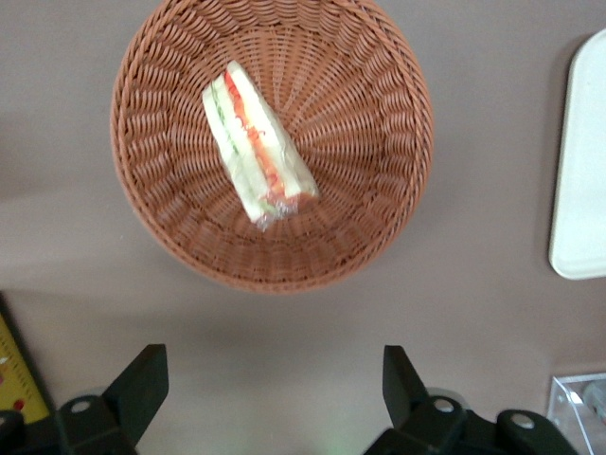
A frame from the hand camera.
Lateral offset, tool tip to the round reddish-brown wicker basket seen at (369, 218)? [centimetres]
8.1 centimetres right
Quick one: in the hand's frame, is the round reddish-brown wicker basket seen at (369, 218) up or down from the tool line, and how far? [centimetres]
2.9 centimetres up
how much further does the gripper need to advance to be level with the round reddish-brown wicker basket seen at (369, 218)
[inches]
9.0 inches
